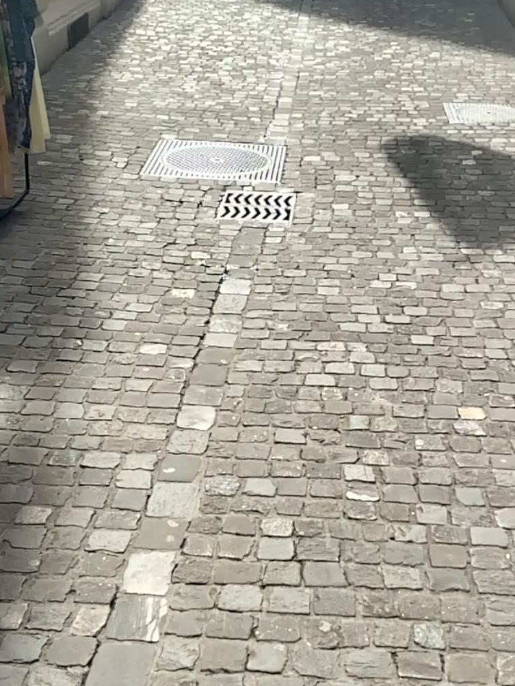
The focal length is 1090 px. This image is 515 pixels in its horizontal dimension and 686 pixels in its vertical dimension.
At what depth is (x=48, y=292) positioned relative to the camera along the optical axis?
431 centimetres

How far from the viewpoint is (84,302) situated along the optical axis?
422cm

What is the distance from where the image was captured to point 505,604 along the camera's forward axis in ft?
8.22

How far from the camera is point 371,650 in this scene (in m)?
2.34

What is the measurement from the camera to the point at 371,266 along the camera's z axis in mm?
4705

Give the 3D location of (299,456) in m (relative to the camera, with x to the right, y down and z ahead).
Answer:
(0.12, 0.33, 3.15)

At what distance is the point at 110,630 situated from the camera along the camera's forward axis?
241 cm

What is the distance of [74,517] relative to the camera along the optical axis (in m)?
2.84

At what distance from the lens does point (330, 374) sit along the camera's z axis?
3.68 metres

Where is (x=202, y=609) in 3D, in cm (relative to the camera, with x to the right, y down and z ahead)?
(-13, 61, 248)

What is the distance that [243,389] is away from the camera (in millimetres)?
3553

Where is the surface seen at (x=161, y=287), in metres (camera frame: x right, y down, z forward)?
(-0.39, -0.22, 4.39)
